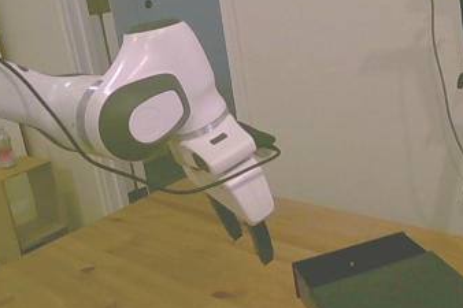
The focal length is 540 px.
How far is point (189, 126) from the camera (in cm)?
64.2
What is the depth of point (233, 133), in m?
0.651
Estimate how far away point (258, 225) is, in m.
0.698
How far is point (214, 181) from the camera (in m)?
0.695
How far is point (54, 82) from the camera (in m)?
0.633
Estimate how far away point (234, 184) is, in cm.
62.7
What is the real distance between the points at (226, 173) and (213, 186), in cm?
8.7
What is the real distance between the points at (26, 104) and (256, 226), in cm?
31.4
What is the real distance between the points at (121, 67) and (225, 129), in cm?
14.6
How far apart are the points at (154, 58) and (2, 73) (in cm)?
16.1
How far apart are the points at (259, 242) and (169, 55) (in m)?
0.277
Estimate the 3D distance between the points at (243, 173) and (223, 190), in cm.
5.8
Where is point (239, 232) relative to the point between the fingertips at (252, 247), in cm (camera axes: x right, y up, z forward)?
-2.2, 1.5, 3.1
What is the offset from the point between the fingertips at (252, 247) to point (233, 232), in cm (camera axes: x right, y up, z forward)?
-2.9, 1.6, 2.6
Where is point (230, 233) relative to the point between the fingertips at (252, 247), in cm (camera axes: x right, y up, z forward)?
-3.3, 1.5, 2.4
